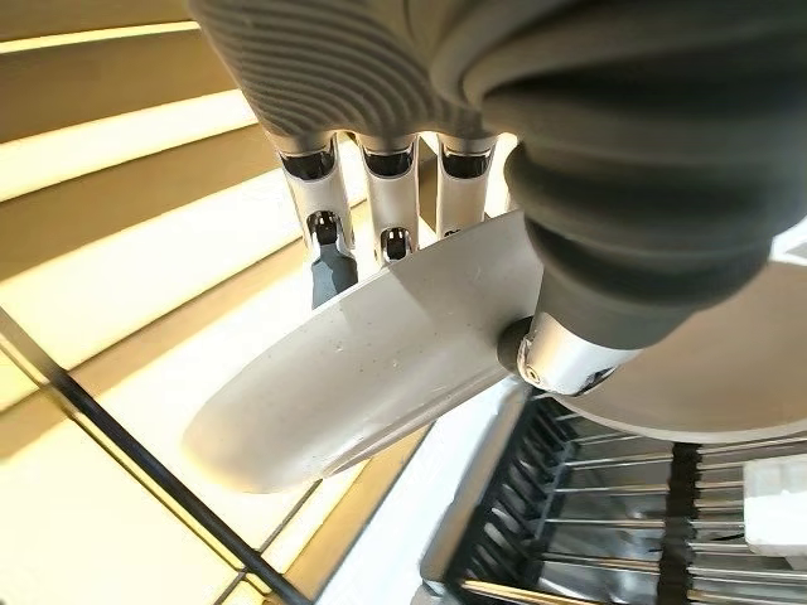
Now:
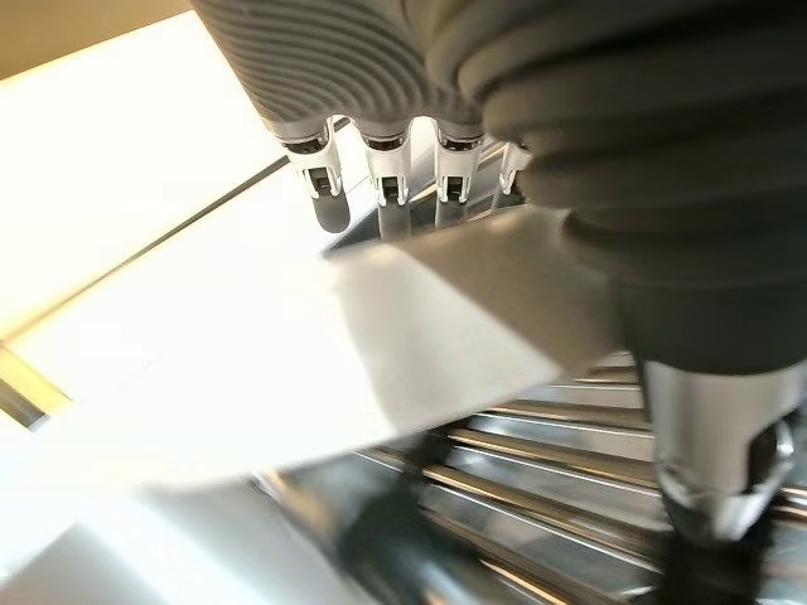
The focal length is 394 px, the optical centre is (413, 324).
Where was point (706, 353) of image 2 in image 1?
on the gripper
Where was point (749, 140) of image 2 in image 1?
on the gripper
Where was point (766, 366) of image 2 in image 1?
on the gripper
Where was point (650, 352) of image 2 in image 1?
on the gripper
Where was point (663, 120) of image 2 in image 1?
on the gripper
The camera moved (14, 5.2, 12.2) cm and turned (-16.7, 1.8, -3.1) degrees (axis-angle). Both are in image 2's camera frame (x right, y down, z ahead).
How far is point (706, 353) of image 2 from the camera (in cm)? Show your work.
Same point in image 1: it moves with the camera, so can't triangulate
Depth ≈ 6.2 cm
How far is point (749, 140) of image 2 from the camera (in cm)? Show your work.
Same point in image 1: it moves with the camera, so can't triangulate
Depth ≈ 4.5 cm
